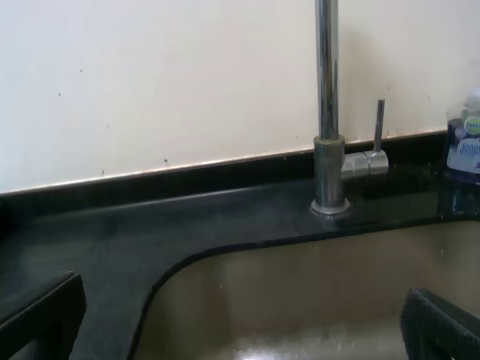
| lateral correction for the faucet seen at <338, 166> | Right |
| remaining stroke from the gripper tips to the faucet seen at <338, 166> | 29.7 cm |
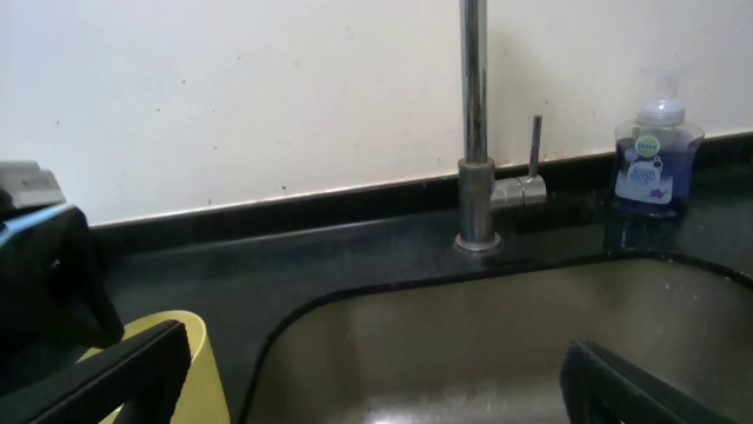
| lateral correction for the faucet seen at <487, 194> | Right |
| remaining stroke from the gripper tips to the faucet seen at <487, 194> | 29.7 cm |
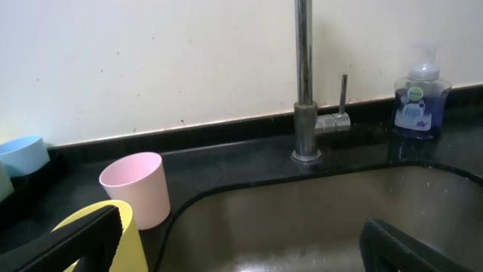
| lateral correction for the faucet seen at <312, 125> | Right |
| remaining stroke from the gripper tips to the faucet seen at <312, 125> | 29.8 cm |
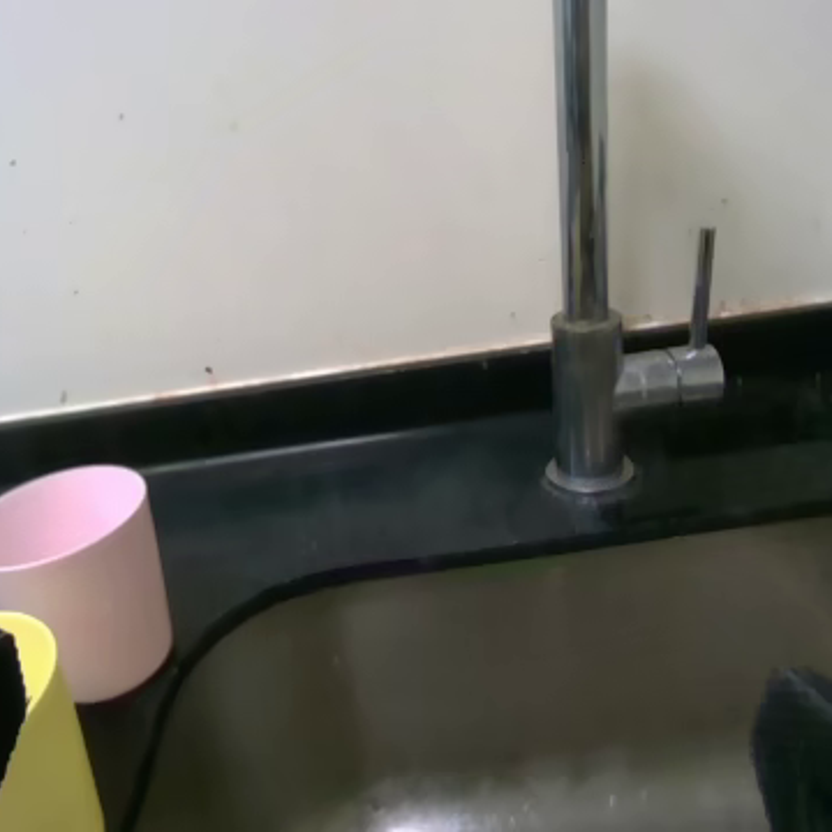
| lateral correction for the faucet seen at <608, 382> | Right |
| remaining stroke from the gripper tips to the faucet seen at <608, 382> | 29.8 cm |
